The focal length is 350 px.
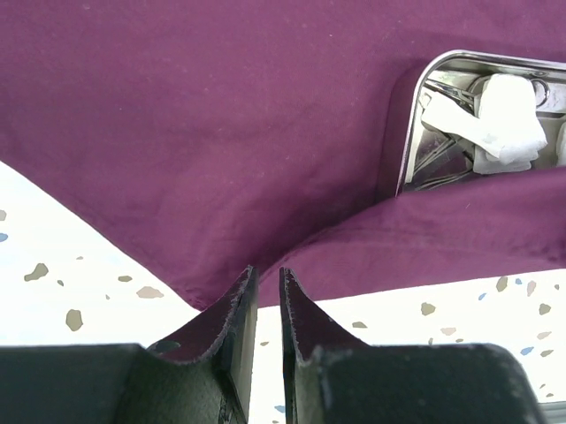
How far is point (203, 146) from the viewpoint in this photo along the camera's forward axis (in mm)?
247

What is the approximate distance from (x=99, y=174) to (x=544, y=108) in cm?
36.0

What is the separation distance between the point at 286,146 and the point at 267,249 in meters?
0.085

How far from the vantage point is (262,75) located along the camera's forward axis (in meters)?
0.239

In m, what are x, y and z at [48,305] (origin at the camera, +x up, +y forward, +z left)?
(-0.069, 0.262, 0.185)

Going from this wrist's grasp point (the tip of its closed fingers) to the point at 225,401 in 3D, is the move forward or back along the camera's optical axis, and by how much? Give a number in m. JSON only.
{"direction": "back", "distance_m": 0.082}

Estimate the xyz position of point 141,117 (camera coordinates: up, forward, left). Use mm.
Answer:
(66, 232, 99)

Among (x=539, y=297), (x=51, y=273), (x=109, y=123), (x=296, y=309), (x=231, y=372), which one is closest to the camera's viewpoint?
(x=231, y=372)

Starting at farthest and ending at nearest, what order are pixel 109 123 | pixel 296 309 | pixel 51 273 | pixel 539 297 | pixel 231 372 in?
pixel 539 297 → pixel 51 273 → pixel 109 123 → pixel 296 309 → pixel 231 372

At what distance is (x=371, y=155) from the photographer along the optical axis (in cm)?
27.6

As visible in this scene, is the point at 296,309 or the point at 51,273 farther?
the point at 51,273

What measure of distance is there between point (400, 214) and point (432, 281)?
6.7cm

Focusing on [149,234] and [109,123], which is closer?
[109,123]

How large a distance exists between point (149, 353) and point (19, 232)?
0.879ft

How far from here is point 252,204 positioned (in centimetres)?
26.9

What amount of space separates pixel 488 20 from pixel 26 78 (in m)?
0.324

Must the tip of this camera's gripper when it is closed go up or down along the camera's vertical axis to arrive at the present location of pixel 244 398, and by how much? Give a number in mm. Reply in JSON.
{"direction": "down", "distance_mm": 28}

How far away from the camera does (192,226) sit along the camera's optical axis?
10.40 inches

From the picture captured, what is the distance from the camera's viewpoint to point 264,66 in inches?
9.36

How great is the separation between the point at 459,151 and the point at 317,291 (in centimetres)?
16.5

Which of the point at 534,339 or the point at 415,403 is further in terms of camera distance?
the point at 534,339

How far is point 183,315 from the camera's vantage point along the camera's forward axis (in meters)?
0.290

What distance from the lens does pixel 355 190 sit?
283 millimetres

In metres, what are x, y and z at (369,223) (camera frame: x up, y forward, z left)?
(-0.006, 0.237, -0.055)

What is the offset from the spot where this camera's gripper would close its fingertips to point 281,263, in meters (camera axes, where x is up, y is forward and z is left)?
(-0.012, 0.110, -0.003)

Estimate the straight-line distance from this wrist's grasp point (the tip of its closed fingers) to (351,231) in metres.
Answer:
0.108

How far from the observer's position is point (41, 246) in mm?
246
